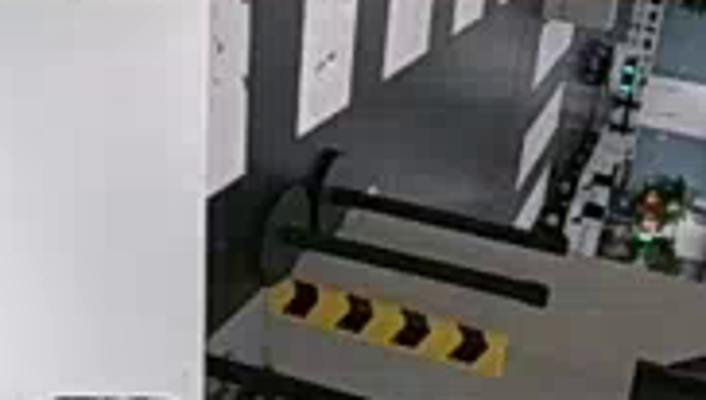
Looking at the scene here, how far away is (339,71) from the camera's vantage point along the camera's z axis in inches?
116.40

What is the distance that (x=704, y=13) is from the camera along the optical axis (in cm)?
1378.4

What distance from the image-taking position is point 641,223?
458.67 inches

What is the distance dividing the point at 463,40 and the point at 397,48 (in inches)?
42.52

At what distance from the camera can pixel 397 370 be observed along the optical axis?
277.4 cm

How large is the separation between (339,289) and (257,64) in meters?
0.826

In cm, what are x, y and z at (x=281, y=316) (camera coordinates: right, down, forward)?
(-22.2, 38.2, 288.3)

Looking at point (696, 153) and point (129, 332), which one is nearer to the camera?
point (129, 332)

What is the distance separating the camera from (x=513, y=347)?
103.79 inches

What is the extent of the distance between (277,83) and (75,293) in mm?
1978

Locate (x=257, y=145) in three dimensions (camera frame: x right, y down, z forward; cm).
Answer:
(-26.5, -16.2, 252.9)

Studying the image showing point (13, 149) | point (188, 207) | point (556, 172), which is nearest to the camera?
point (13, 149)

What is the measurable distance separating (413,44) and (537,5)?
2794mm

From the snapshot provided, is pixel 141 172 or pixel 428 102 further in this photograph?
pixel 428 102

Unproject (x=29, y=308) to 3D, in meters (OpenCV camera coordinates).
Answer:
(-0.201, 0.068, 0.577)

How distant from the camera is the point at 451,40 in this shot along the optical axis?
4.194 metres

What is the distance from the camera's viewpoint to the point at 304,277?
2.917 m

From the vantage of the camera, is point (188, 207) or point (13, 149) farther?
point (188, 207)

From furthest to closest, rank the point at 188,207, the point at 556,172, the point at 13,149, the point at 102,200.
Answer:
the point at 556,172 → the point at 188,207 → the point at 102,200 → the point at 13,149

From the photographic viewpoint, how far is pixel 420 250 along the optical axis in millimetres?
3287

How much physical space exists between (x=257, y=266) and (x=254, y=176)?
0.325m

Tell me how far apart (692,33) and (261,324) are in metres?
13.161

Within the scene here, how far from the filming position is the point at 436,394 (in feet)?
8.978
